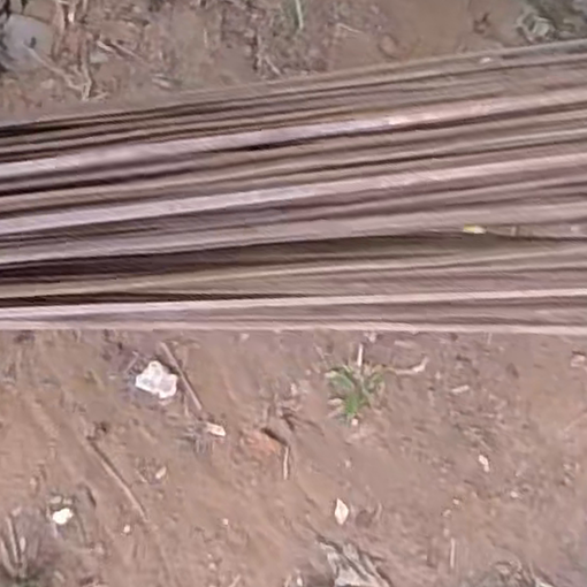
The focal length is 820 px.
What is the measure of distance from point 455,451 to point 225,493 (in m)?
0.148

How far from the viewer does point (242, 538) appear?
537 mm

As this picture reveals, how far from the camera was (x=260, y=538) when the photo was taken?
536 mm

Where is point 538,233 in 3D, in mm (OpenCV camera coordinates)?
(164, -41, 547)

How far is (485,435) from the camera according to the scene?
0.537m

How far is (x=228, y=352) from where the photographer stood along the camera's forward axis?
542mm

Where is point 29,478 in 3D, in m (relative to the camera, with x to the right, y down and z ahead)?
(-0.168, 0.115, 0.536)

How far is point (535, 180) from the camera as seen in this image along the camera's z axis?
1.763ft

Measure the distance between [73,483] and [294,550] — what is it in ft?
0.478

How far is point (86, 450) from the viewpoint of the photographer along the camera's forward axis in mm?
537

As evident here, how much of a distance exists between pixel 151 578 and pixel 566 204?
358 mm

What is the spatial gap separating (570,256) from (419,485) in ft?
0.582

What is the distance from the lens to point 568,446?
53.7 centimetres

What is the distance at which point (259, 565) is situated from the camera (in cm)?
53.5

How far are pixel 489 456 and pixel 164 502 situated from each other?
0.208 metres

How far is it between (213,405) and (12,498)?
13.9 cm

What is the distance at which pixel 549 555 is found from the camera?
53.0 centimetres

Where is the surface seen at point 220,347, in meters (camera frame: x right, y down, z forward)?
(-0.048, 0.034, 0.542)
